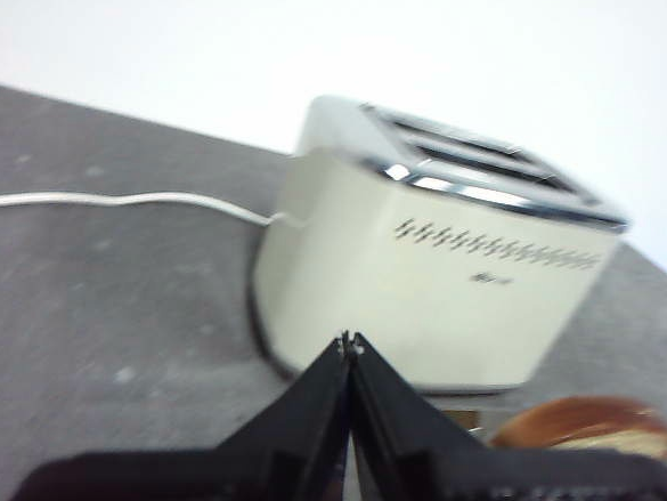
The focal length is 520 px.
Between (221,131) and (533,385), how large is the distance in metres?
0.54

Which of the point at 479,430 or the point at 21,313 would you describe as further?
the point at 479,430

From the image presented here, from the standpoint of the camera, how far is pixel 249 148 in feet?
2.52

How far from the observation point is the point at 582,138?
0.89 m

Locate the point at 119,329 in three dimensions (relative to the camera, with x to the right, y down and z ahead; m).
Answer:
(-0.149, 0.055, 0.368)

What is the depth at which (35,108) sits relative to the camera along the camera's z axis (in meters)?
0.64

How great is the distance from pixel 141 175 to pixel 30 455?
0.37 m

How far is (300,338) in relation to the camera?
0.35 metres

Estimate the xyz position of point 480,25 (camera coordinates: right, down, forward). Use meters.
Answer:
(0.215, -0.328, 0.750)

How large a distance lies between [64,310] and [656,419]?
358 millimetres

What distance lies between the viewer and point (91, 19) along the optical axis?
0.65m

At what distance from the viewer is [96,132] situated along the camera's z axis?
2.084 feet

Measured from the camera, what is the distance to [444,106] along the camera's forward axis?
0.82m

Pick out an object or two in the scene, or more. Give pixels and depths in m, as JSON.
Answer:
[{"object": "toaster", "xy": [433, 281], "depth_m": 0.330}, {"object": "small dark logo", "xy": [487, 277], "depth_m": 0.342}]

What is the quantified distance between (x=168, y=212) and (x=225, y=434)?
0.28m

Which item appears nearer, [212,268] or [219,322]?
[219,322]

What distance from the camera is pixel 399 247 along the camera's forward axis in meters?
0.31

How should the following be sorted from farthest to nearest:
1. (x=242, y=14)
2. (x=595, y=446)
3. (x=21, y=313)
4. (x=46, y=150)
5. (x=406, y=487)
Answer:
(x=242, y=14) → (x=46, y=150) → (x=21, y=313) → (x=595, y=446) → (x=406, y=487)
